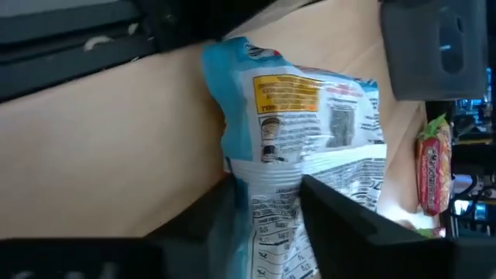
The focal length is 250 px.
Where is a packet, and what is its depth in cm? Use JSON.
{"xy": [435, 136], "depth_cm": 36.5}
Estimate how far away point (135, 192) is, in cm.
8.9
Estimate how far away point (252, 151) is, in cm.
9.2
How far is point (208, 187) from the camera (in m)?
0.112
